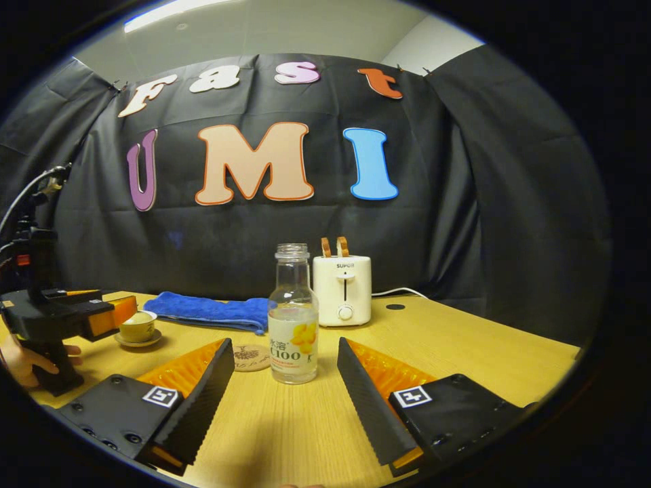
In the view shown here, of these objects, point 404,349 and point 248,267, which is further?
point 248,267

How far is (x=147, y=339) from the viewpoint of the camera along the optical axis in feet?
0.867

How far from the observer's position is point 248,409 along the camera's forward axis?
0.568 ft

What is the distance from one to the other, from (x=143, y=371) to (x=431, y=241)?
3.048ft

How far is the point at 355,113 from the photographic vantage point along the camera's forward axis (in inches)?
28.90

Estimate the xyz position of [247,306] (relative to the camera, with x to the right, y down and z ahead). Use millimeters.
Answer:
(-201, 186, 514)

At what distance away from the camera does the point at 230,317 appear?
42.7cm

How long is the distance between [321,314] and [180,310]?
34.5cm

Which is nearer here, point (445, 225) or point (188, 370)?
point (188, 370)

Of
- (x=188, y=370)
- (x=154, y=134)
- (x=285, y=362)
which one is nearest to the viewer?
(x=188, y=370)

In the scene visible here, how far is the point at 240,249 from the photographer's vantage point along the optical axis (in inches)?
25.91

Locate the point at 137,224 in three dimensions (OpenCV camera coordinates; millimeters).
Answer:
(-651, -88, 540)

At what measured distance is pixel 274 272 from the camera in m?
0.678

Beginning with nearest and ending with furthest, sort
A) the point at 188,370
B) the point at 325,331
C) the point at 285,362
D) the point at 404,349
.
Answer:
the point at 188,370, the point at 285,362, the point at 404,349, the point at 325,331

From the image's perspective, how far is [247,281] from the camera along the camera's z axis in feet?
2.189

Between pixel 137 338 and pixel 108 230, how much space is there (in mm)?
594

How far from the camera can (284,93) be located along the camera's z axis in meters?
0.692

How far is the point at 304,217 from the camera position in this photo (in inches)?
27.14

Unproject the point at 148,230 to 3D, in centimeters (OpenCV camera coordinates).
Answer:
(-60.8, -6.2, 56.4)

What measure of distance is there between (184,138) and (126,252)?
0.547m

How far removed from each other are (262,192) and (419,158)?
0.635 metres

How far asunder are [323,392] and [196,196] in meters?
0.726

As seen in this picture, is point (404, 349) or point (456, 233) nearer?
point (404, 349)
